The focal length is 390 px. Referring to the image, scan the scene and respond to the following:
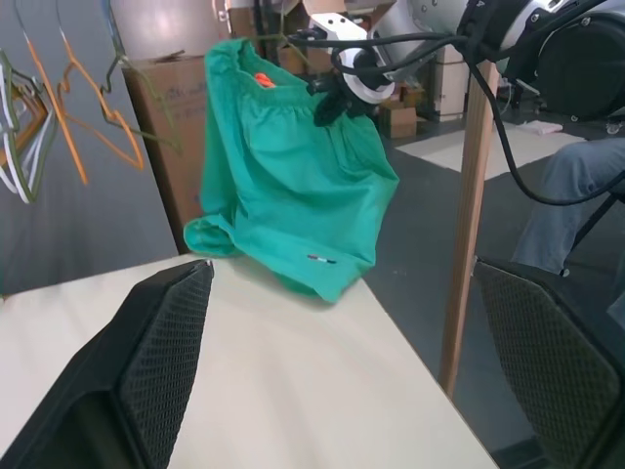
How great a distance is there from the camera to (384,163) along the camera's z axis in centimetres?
43.9

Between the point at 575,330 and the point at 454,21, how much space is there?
1.048 ft

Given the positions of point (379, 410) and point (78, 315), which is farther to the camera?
point (78, 315)

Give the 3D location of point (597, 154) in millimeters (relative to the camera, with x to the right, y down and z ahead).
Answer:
(810, -233, 1091)

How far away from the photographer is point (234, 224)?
473 mm

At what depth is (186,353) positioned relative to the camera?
0.269ft

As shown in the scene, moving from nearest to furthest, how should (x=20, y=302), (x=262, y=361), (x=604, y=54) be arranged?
(x=604, y=54)
(x=262, y=361)
(x=20, y=302)

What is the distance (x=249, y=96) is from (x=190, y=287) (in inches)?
15.68

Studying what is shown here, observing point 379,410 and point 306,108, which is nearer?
point 379,410

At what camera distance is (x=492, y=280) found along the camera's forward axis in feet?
0.325

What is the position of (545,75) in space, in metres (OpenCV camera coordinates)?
(0.161, -0.112, 0.265)

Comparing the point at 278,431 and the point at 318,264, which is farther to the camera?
the point at 318,264

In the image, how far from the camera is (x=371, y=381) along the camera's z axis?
0.291m

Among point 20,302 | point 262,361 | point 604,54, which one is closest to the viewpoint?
point 604,54

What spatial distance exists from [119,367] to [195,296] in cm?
3.2

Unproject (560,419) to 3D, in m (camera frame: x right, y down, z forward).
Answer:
(0.045, 0.033, 0.069)

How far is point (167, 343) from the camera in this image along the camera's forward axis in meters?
0.072

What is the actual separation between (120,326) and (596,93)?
295 mm

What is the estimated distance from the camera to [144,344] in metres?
0.064

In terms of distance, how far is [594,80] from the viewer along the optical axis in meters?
0.239

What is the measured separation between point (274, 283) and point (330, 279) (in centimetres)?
7.0

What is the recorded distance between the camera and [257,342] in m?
0.341
